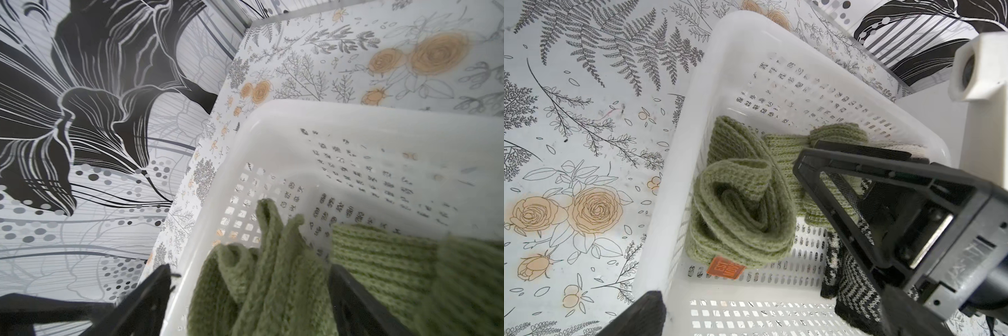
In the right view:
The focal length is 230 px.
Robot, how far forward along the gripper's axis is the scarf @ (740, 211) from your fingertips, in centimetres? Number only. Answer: 8.6
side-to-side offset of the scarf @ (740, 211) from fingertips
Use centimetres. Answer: left 2.3
